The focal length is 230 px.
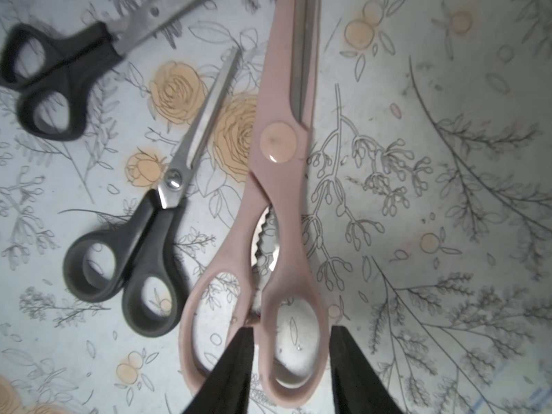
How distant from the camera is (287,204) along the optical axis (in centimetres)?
10.6

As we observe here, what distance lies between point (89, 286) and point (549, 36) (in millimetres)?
240

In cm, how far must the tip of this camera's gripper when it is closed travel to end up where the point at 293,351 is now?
3.2

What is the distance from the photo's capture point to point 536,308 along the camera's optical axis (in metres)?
0.098

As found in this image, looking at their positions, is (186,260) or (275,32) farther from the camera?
(186,260)

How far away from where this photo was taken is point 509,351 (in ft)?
0.334

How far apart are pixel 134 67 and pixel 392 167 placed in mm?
132

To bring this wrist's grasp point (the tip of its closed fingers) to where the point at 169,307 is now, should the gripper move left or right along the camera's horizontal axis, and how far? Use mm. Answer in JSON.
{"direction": "left", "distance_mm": 64}

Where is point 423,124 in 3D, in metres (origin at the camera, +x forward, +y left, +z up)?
(0.099, -0.066, 0.034)

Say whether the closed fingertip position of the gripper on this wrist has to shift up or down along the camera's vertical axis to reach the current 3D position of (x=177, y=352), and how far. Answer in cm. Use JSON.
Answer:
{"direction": "down", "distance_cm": 2.4}

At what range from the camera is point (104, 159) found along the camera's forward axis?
0.126 meters

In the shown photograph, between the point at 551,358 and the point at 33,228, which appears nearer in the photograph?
the point at 551,358

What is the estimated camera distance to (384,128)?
0.102 metres

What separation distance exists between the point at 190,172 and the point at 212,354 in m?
0.091

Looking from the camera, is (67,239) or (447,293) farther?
(67,239)

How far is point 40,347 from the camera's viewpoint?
14.4cm

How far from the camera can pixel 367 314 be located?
11.1 centimetres

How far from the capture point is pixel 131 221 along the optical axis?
119mm

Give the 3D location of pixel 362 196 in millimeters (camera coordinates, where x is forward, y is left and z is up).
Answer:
(107, -41, 5)

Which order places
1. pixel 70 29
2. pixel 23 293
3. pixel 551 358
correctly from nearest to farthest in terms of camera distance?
pixel 551 358 → pixel 70 29 → pixel 23 293

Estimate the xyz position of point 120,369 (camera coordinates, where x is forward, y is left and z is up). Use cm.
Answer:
(13.7, 8.7, -8.6)

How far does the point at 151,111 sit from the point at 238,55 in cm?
5.0

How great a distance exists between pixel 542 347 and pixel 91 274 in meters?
0.229

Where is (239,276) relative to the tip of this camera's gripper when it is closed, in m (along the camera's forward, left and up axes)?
(0.019, 0.024, 0.019)

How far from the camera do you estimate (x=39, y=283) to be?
140 mm

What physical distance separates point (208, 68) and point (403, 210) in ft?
0.364

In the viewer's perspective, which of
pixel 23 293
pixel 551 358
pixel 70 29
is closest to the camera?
pixel 551 358
